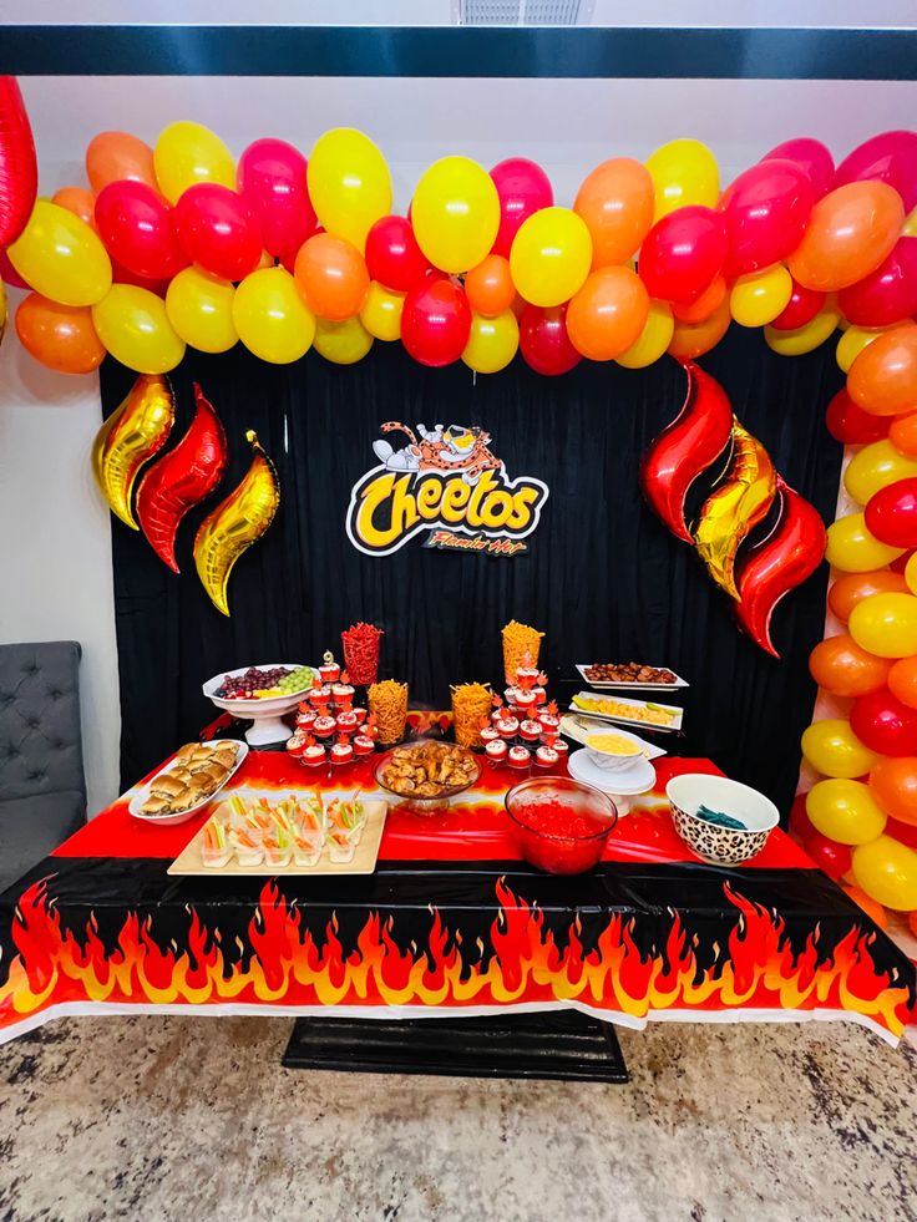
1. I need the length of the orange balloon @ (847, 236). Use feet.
Approximately 1.0 feet
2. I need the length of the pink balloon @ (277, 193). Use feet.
Approximately 0.9 feet
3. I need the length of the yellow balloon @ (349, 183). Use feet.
Approximately 1.0 feet
